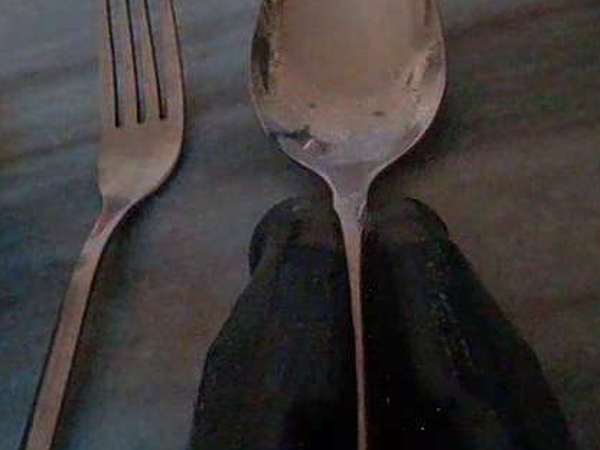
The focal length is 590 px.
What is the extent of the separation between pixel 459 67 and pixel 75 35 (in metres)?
0.11

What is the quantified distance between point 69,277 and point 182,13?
0.256 ft

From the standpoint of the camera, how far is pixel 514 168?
0.319 feet

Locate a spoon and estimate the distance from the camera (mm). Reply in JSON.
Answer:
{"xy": [349, 33], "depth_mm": 119}

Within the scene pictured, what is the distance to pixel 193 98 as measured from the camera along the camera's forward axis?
12.8 cm

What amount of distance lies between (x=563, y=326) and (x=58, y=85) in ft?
0.43

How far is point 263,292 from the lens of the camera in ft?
0.25

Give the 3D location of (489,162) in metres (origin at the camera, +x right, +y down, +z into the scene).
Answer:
(0.032, -0.011, 0.100)

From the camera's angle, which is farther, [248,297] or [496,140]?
[496,140]

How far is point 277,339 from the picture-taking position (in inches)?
2.61

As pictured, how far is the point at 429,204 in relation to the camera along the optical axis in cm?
9.7

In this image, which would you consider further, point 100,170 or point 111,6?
point 111,6

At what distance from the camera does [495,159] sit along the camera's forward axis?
0.10m

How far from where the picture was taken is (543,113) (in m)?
0.10

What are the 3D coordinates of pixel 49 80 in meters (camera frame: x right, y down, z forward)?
(-0.067, -0.039, 0.151)

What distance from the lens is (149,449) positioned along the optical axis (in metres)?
0.09
